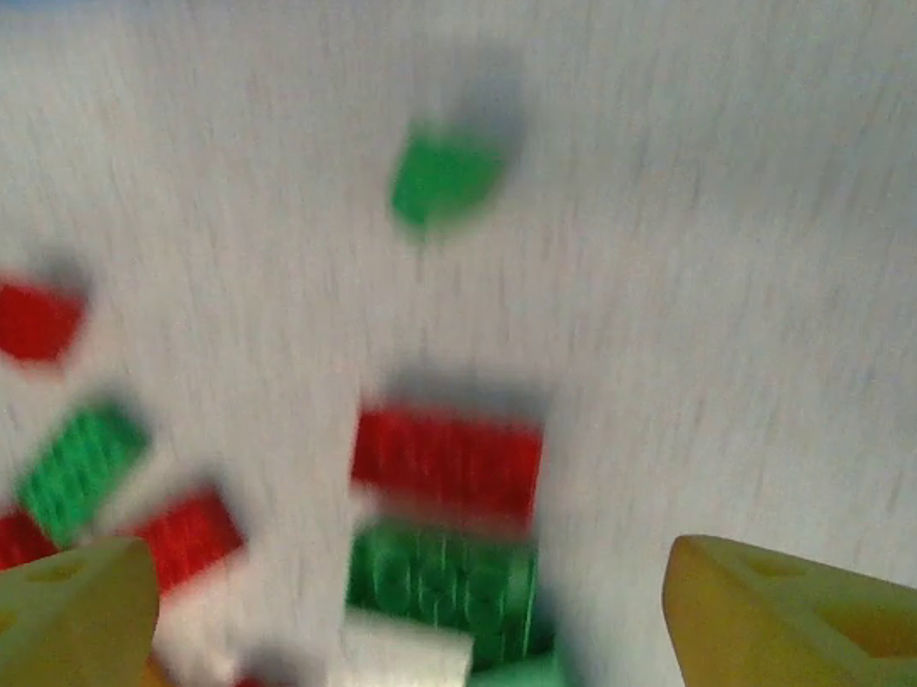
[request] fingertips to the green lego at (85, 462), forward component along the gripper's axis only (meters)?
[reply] 0.141 m.
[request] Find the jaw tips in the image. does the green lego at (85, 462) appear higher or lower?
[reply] Higher.
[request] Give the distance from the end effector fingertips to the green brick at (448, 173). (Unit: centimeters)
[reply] 15.7 cm.
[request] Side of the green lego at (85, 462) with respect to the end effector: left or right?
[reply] Left.
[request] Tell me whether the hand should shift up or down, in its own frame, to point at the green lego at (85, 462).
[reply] Down.
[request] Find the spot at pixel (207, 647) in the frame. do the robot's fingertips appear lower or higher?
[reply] Higher.
